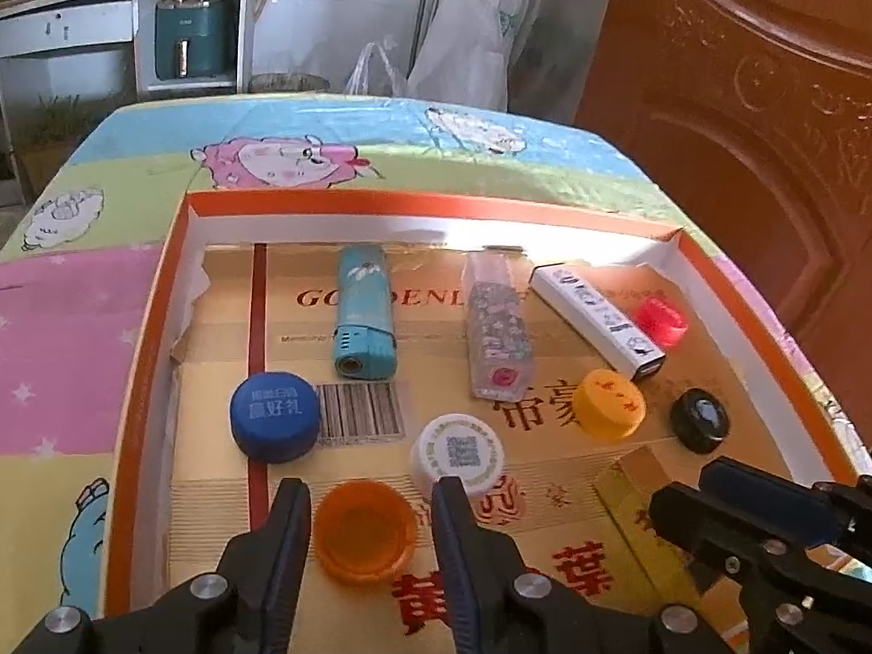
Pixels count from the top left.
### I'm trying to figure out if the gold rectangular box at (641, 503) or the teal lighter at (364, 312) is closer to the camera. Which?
The gold rectangular box is in front.

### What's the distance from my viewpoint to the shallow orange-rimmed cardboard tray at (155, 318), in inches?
Approximately 6.4 in.

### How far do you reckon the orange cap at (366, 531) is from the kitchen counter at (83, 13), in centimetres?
Estimated: 158.5 cm.

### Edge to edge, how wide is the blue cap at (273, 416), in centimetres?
Around 2.9 cm across.

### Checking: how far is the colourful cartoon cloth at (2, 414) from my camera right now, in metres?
That's 0.153 m.

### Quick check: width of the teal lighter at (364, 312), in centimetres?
2.2 cm wide.

